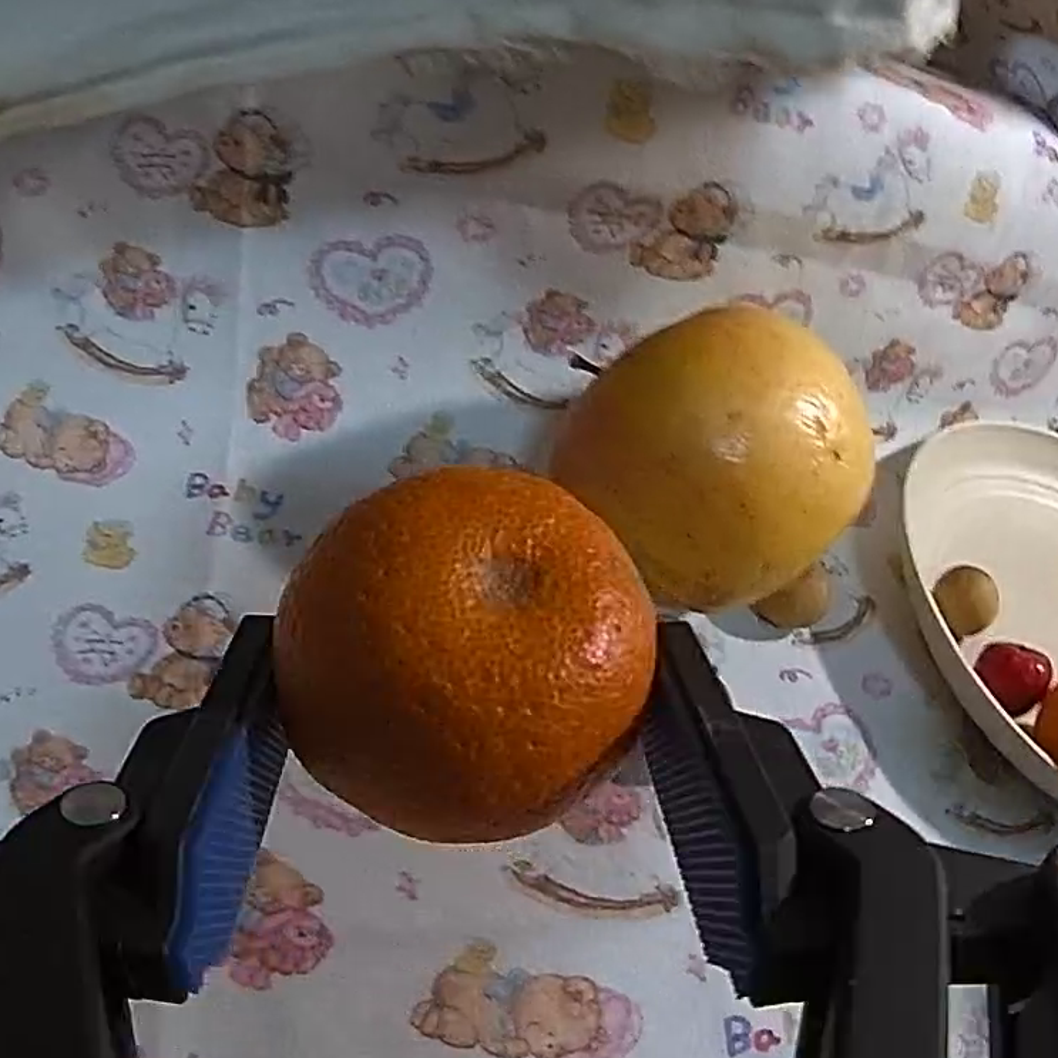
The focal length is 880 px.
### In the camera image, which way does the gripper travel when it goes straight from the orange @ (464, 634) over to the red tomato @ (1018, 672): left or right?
right

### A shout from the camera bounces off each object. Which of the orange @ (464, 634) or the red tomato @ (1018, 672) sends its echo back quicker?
the orange

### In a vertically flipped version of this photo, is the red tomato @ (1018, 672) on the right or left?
right

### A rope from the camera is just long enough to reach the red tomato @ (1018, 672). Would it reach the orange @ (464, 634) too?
yes

